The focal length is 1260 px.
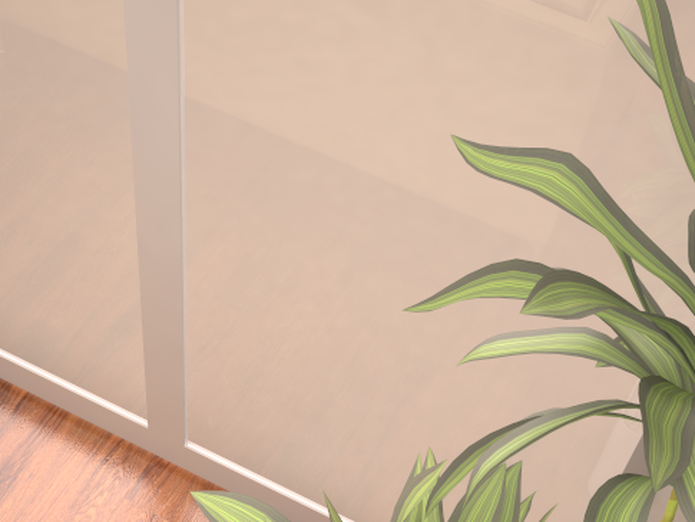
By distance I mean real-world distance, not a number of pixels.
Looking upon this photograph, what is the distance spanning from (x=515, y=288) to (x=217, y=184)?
1.06 meters

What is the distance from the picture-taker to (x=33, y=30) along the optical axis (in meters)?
2.24

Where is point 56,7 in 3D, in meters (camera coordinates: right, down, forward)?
(-0.48, -0.41, 2.18)

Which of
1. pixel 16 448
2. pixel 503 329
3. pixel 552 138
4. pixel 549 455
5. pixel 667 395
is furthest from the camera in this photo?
pixel 16 448

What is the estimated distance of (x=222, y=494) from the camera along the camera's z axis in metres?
1.35

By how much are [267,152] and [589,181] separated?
3.28ft

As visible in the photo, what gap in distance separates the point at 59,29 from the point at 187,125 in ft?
0.87

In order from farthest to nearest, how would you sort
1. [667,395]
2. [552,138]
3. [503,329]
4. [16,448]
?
[16,448] > [503,329] > [552,138] > [667,395]

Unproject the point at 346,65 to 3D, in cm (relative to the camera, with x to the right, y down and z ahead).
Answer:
(0, -29, 197)

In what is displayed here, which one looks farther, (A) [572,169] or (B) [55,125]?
(B) [55,125]

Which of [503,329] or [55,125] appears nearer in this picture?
[503,329]

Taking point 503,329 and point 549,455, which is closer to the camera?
point 503,329

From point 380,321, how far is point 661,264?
107 cm

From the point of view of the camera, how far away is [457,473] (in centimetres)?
143

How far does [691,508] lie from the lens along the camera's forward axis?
1169 millimetres

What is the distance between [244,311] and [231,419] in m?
0.38

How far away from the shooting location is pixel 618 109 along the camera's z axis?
179 centimetres

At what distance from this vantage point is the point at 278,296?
2.41 meters

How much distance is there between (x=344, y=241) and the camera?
2223mm

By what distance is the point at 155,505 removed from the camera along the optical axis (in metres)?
2.96

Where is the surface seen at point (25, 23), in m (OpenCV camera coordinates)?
(-0.55, -0.40, 2.24)

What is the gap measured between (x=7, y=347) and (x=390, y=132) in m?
1.41

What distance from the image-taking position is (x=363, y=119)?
202 centimetres
